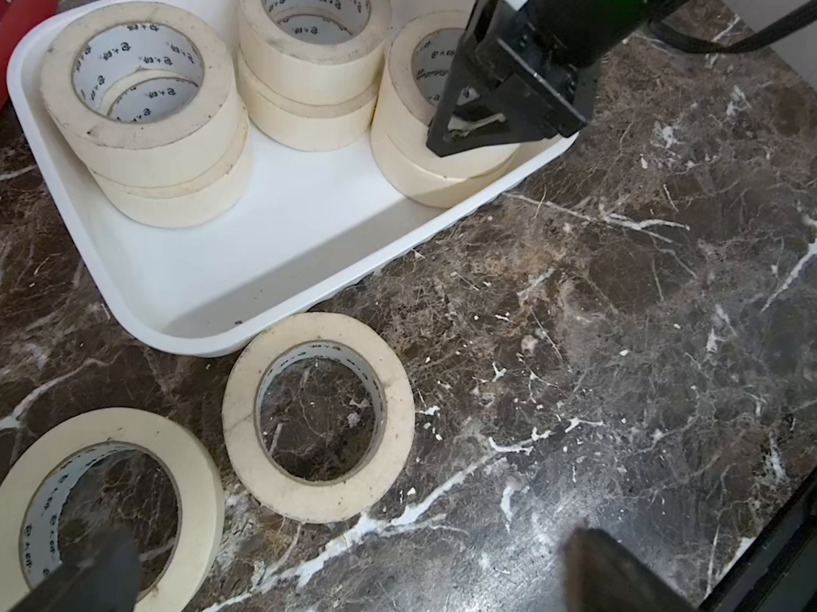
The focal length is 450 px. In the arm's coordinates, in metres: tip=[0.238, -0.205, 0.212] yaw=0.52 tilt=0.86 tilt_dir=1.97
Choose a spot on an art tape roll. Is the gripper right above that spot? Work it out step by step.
Art tape roll: pixel (312, 335)
Spot straight below the gripper: (310, 514)
Gap right in the image: about -0.001 m
Gap up in the image: about 0.097 m
Image right, in the arm's axes = (cos(yaw), sin(yaw)) = (cos(0.52), sin(0.52)) = (0.868, 0.497)
Image up, in the arm's axes = (-sin(yaw), cos(yaw)) = (-0.497, 0.868)
Move = gap right * image right + gap up * image up = -0.001 * (0.868, 0.497) + 0.097 * (-0.497, 0.868) = (-0.049, 0.084) m
Goal = tip + move = (0.238, -0.205) + (-0.049, 0.084) = (0.189, -0.121) m
Distance to move = sqrt((-0.049)^2 + 0.084^2) = 0.097 m
Lined up (within 0.02 m)? 0.097 >= 0.02, so no
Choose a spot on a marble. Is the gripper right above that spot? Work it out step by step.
Marble: pixel (646, 335)
Spot straight below the gripper: (310, 514)
Gap right in the image: about 0.265 m
Gap up in the image: about 0.117 m
Image right, in the arm's axes = (cos(yaw), sin(yaw)) = (cos(0.52), sin(0.52)) = (0.868, 0.497)
Image up, in the arm's axes = (-sin(yaw), cos(yaw)) = (-0.497, 0.868)
Move = gap right * image right + gap up * image up = 0.265 * (0.868, 0.497) + 0.117 * (-0.497, 0.868) = (0.172, 0.233) m
Goal = tip + move = (0.238, -0.205) + (0.172, 0.233) = (0.410, 0.028) m
Distance to move = sqrt(0.172^2 + 0.233^2) = 0.290 m
Lined up (within 0.02 m)? 0.290 >= 0.02, so no
